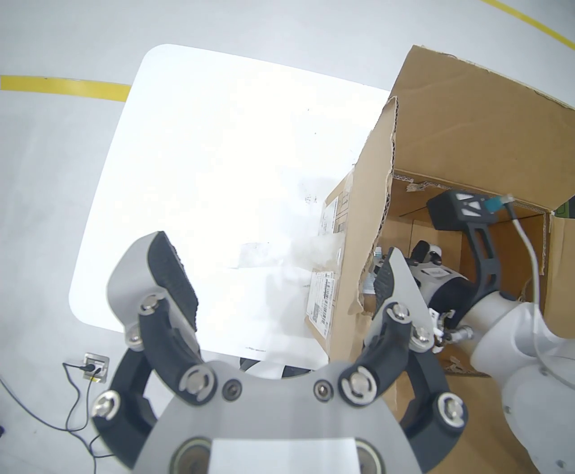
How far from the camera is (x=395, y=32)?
1171 mm

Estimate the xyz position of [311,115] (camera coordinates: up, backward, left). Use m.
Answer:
(0.256, -0.439, -0.066)

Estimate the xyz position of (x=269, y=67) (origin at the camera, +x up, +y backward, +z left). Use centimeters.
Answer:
(36.7, -44.3, 2.3)

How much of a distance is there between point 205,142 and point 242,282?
0.283 m

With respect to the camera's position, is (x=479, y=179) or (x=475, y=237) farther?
(x=479, y=179)

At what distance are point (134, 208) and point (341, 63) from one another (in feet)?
4.289

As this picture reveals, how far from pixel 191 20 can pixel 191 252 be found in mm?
1446

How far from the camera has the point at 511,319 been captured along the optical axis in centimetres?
16.6

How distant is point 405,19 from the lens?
46.70 inches

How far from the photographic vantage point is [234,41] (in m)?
1.095

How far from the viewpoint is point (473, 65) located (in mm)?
169

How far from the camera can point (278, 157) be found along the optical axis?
427 millimetres

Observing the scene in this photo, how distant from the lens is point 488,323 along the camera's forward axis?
17.8 centimetres

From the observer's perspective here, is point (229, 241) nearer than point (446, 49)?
Yes

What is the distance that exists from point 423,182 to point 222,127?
0.369 m

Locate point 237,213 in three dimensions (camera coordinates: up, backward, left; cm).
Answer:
(4.9, -41.1, 8.1)

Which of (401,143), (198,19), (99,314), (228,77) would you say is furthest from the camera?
(198,19)

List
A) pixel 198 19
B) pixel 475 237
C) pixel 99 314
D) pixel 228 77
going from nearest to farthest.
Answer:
pixel 475 237 → pixel 99 314 → pixel 228 77 → pixel 198 19

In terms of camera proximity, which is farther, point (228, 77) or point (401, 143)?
point (228, 77)

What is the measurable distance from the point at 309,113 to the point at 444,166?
0.290 m

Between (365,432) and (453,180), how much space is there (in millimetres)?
317

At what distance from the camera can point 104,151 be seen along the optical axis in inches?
39.50

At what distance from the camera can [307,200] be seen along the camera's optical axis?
0.423 meters
